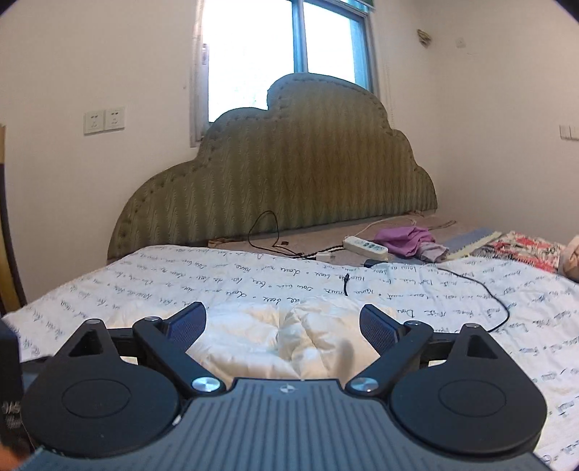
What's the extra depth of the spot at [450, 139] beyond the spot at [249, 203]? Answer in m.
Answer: 0.57
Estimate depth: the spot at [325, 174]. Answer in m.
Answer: 1.36
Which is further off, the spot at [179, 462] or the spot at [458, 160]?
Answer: spot at [458, 160]
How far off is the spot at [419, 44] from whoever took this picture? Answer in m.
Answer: 1.58
